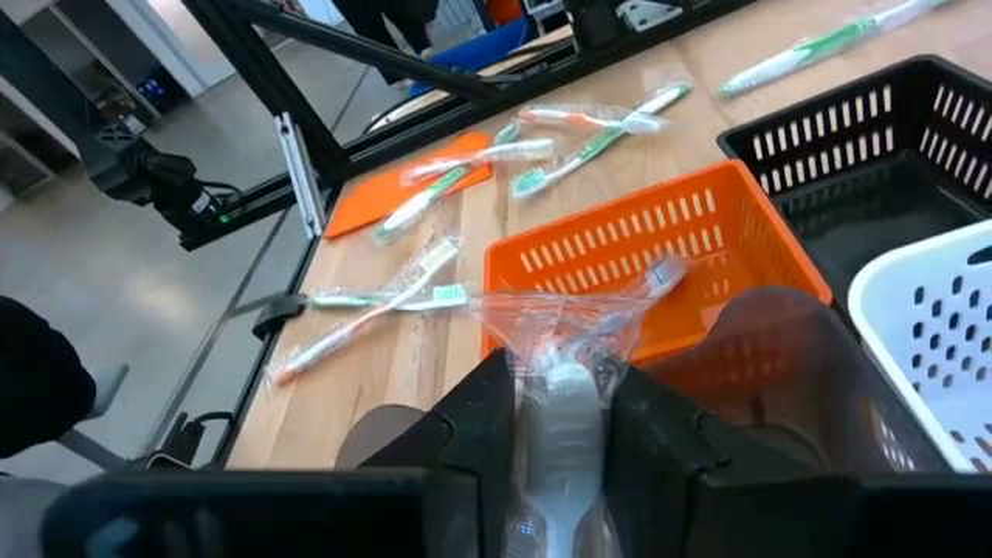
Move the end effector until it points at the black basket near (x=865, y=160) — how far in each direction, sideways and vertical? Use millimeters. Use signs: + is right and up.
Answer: 205, 20
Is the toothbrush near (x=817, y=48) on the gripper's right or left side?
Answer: right
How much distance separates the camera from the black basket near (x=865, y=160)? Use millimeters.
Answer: 292
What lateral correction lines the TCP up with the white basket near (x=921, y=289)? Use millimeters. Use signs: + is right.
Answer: 129
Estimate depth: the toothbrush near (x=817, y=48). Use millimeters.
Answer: 392
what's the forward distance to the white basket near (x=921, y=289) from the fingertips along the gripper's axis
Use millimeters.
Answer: 57
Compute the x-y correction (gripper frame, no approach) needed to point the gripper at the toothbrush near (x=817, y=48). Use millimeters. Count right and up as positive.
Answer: 241, 90
